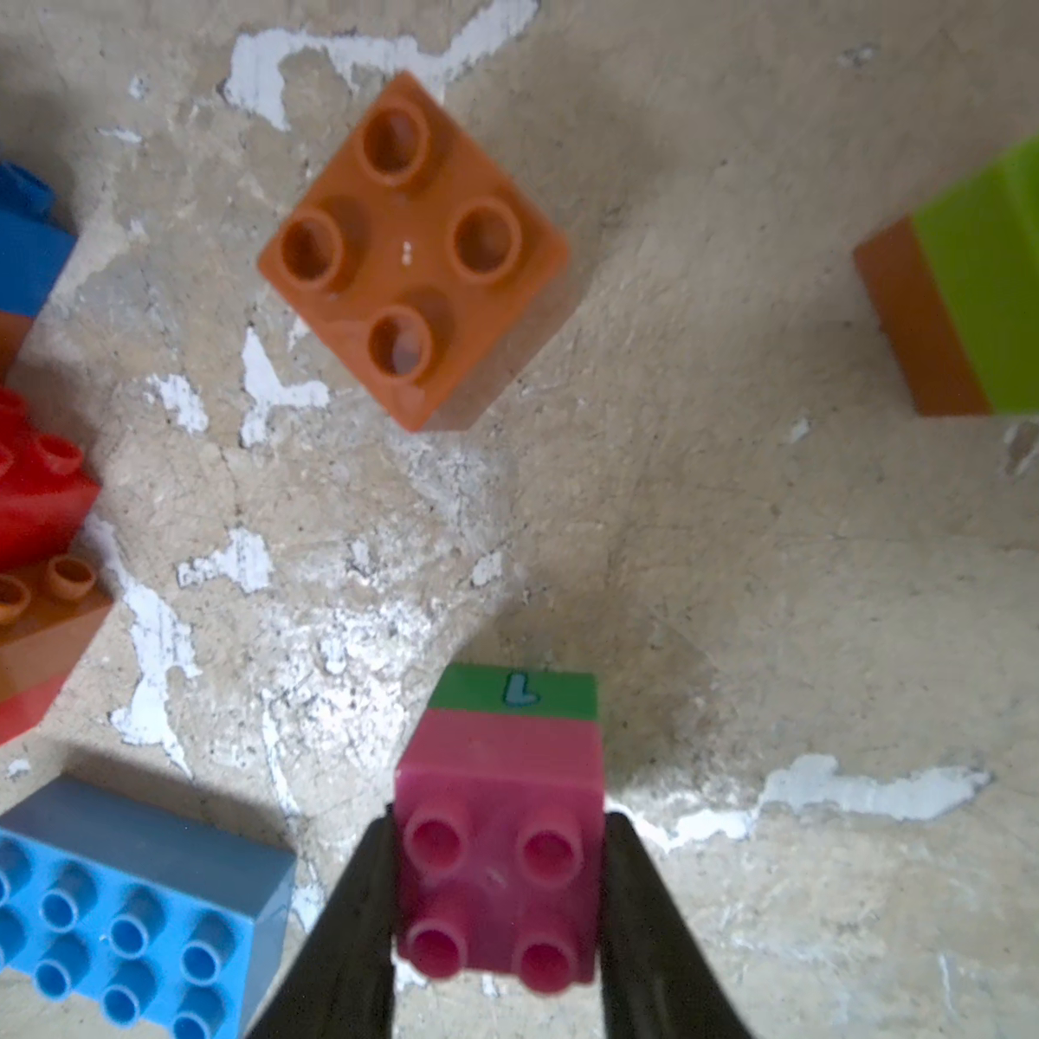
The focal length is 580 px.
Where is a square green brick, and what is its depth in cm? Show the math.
Pixel: (497, 690)
Opposite edges: (437, 685), (597, 698)
Span in pixels = sqrt((597 - 437)^2 + (698 - 685)^2) = 161 px
Physical span ≈ 3.1 cm
Distance = focal length * physical span / span in pixels = 580 * 3.1 / 161 = 11.2 cm
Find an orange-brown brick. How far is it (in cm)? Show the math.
Pixel: (416, 261)
Opposite edges: (331, 348), (509, 178)
Span in pixels = sqrt((509 - 331)^2 + (348 - 178)^2) = 246 px
Physical span ≈ 3.1 cm
Distance = focal length * physical span / span in pixels = 580 * 3.1 / 246 = 7.3 cm
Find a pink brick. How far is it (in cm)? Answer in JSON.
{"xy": [497, 781], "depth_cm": 8.7}
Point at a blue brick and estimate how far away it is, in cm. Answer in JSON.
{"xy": [133, 906], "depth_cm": 12.0}
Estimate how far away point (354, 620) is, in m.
0.128
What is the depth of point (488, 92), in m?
0.110
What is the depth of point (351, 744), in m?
0.132
